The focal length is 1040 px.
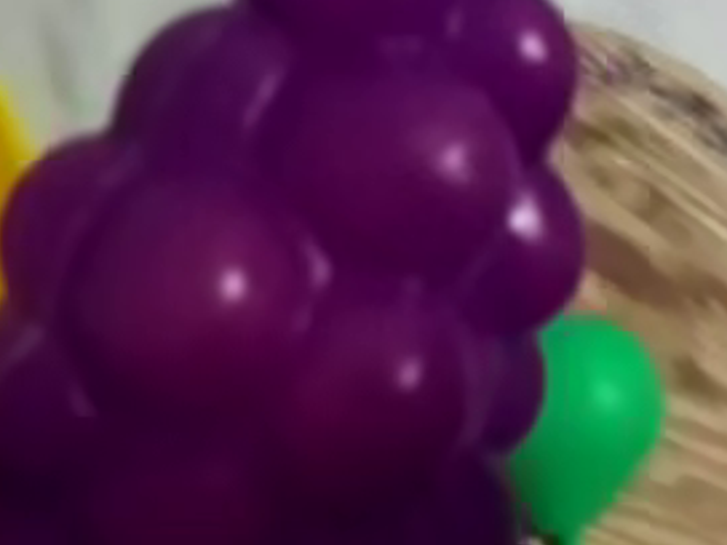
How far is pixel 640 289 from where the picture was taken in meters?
0.459

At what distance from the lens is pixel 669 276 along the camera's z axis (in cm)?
46.4

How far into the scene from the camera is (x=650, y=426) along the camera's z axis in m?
0.378

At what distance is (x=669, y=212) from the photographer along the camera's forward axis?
18.59 inches

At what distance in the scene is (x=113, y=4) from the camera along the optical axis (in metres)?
0.438

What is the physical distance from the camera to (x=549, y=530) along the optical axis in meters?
0.390

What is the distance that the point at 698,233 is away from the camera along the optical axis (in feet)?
1.551
